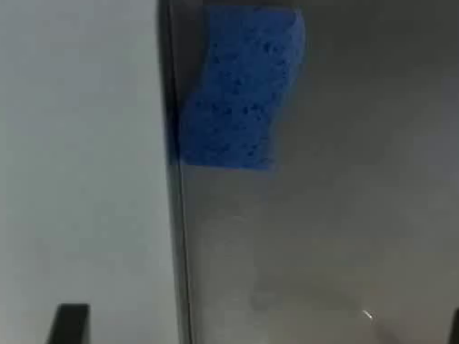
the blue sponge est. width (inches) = 1.6
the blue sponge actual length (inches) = 3.0
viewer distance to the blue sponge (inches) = 12.3
